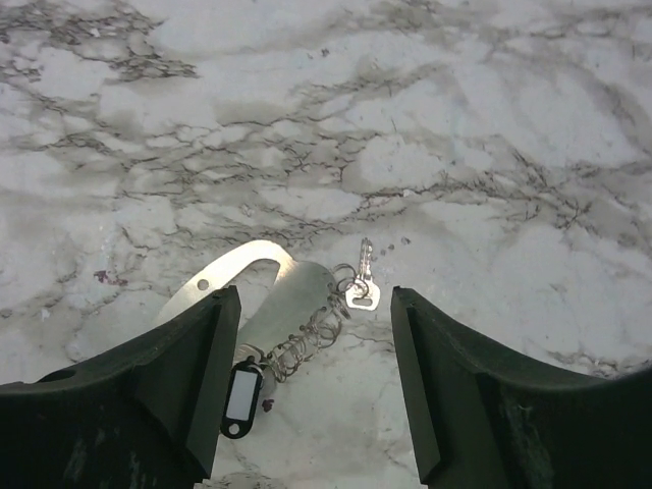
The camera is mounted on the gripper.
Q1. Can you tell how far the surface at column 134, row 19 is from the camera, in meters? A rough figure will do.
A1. 0.32 meters from the camera.

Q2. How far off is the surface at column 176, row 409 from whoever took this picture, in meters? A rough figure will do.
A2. Estimated at 0.09 meters.

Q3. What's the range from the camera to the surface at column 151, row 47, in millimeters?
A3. Close to 317 millimeters.

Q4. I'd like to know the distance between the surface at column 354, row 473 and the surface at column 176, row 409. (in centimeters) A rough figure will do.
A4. About 23 centimeters apart.

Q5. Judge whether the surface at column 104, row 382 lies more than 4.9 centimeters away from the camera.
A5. Yes

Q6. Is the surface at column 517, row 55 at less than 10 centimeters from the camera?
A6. No

